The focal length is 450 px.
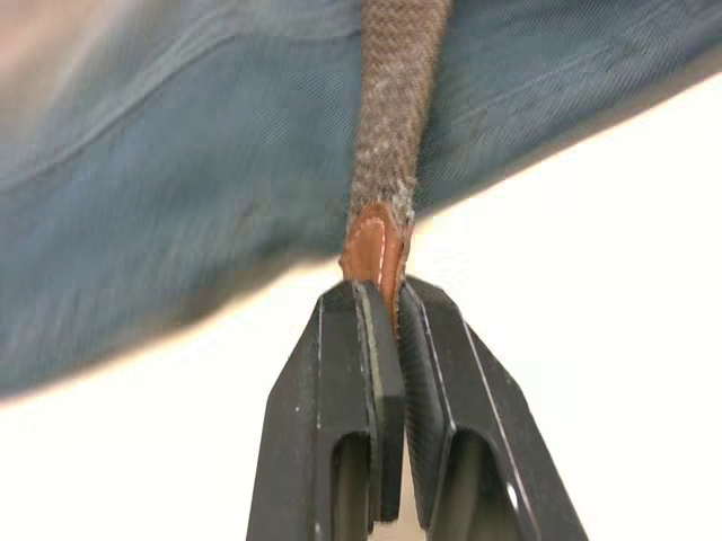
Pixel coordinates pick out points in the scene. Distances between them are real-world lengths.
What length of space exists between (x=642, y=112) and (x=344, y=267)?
10.7cm

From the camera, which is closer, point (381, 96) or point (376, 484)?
point (376, 484)

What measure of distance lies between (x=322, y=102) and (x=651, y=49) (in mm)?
98

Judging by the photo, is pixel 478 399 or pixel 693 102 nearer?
pixel 478 399

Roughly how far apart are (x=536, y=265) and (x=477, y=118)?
46mm

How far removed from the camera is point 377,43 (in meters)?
0.118

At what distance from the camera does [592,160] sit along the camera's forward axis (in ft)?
0.439

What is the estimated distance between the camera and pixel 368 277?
0.298 feet

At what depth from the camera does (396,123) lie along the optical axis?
108mm

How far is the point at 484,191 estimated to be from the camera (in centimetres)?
13.6

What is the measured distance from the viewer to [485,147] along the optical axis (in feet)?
0.419

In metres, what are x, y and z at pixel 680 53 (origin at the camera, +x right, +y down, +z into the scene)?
(0.094, -0.063, 0.129)

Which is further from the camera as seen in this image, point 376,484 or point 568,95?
point 568,95

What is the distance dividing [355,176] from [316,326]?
0.051 m

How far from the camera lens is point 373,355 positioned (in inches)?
2.57

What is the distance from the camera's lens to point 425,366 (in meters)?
0.067

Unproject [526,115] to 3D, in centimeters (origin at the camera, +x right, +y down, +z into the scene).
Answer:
(4.8, -4.5, 12.9)

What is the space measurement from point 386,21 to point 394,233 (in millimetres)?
64

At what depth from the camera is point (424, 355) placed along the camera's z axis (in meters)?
0.068

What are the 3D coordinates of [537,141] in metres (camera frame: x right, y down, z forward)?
(0.052, -0.037, 0.129)
